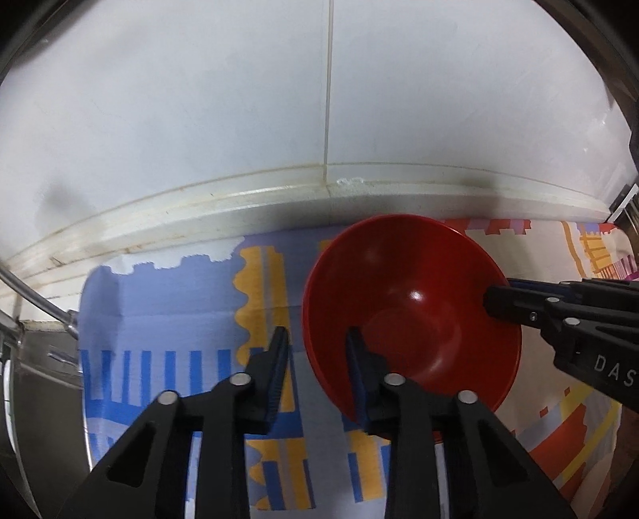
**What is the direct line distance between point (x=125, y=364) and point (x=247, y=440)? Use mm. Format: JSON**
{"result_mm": 115}

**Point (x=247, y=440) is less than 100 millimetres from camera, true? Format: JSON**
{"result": false}

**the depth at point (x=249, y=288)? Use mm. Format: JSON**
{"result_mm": 174}

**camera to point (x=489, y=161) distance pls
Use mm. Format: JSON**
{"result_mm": 167}

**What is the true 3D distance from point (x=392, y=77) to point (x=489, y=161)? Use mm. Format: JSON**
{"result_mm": 129}

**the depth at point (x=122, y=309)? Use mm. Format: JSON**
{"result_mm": 160}

